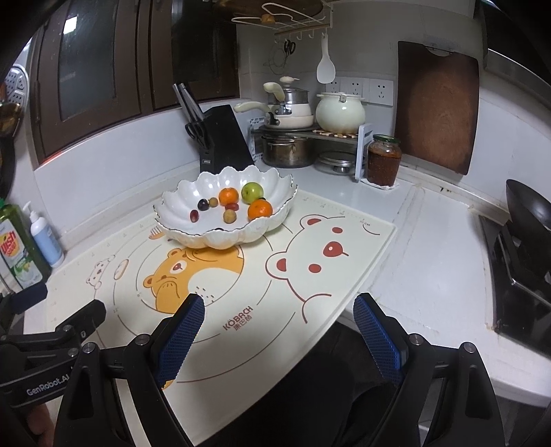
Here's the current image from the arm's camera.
The camera sees the green apple located at (252,192) at a depth of 445mm.
By my estimate, the white scalloped bowl located at (172,206) is 416mm from the camera.
The estimated depth of the bear-print mat located at (344,275) from the camera is 301mm.
When pixel (305,178) and pixel (179,345) are compared by camera distance, the farther is pixel (305,178).
The Euclidean distance from the bear-print mat located at (344,275) to the green apple located at (252,192) measures 259mm.
Of pixel (386,245) and pixel (205,401), the one in front from the camera's view is pixel (205,401).
